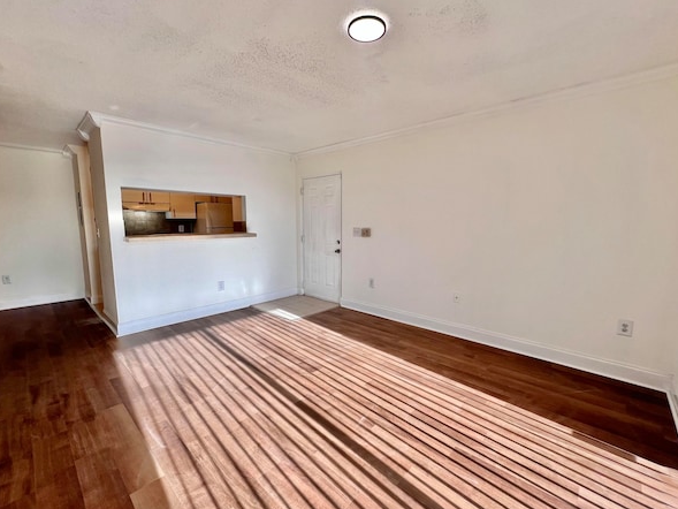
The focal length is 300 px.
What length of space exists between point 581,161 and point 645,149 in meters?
0.38

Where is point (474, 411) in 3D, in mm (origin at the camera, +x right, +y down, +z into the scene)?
(945, 1091, 2078)

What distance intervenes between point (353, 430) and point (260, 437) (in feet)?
1.90

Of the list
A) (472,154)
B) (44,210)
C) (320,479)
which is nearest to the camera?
(320,479)

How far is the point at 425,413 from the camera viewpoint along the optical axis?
206 centimetres

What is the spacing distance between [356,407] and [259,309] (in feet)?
8.86

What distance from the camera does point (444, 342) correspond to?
325cm

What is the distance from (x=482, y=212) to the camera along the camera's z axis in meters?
3.11

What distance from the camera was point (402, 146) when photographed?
3.71m

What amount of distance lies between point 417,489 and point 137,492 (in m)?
1.37

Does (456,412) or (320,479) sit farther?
(456,412)

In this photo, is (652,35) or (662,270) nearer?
(652,35)

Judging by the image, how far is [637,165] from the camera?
90.4 inches

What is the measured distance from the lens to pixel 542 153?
107 inches

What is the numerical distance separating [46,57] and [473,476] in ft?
11.9

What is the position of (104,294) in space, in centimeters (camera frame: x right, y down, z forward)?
(-313, 53, 410)

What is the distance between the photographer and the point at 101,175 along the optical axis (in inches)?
133

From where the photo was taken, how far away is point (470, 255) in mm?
3234

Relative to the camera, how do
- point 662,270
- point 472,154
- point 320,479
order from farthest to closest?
point 472,154 > point 662,270 > point 320,479

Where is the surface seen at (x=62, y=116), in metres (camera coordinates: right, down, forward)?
(-2.85, -1.42, 3.20)

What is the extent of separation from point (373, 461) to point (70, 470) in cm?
162

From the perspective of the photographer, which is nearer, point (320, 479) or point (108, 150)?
point (320, 479)

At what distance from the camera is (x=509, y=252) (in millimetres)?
2968
